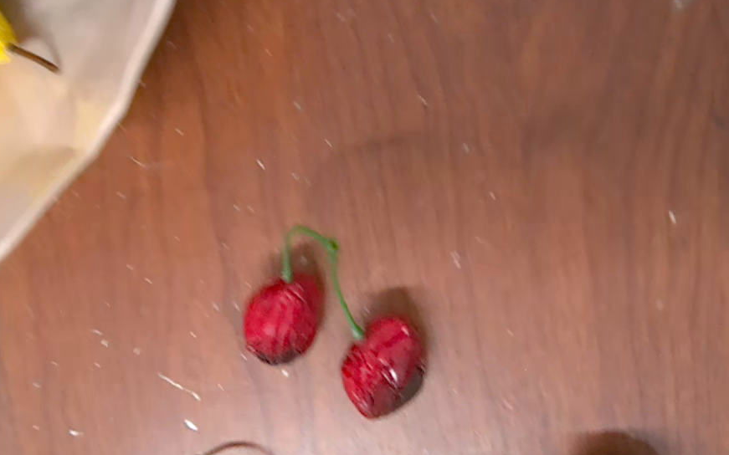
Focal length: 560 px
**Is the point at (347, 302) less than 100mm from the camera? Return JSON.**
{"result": false}

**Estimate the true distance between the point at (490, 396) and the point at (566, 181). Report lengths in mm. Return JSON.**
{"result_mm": 73}

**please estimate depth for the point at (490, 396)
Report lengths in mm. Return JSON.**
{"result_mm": 199}

